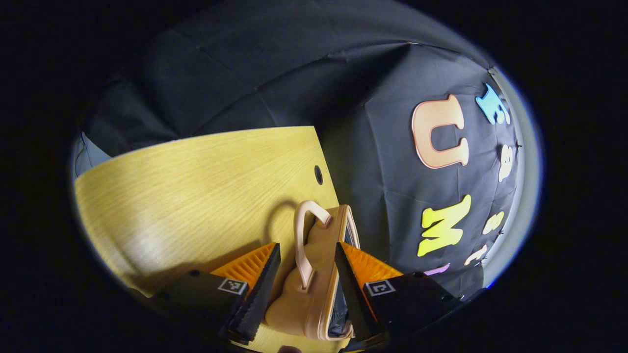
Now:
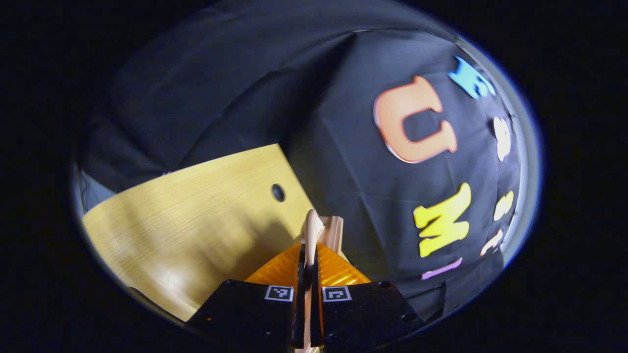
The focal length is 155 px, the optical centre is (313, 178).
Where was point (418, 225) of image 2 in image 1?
[423, 225]
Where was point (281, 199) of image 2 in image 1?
[320, 182]
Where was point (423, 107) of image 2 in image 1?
[450, 122]
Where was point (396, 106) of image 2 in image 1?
[429, 117]
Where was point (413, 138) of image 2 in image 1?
[437, 147]
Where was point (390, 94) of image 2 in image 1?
[428, 105]
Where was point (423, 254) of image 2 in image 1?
[420, 253]
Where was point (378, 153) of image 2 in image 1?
[406, 154]
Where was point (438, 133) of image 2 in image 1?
[457, 147]
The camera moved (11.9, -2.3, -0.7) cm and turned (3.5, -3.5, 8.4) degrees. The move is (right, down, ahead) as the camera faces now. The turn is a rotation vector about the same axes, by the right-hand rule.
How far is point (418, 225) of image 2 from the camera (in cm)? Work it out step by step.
Match in image 1: (423, 225)
Lens distortion: too large to triangulate
Depth by eye: about 47.7 cm
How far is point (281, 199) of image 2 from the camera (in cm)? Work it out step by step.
Match in image 1: (320, 182)
Lens distortion: small
Corrected for the turn = (320, 182) rotated by (-3.5, 3.5, -8.4) degrees = (331, 190)
Parallax in x = 331 - 281 = 50 px
Pixels from centre = 331 - 313 = 18 px
Depth = (focal length * move right - pixels from centre * move ahead) / parallax = (155 * 11.9 - 18 * (-0.7)) / 50 = (1844.5 - (-12.6)) / 50 = 1857.1 / 50 = 37.1 cm
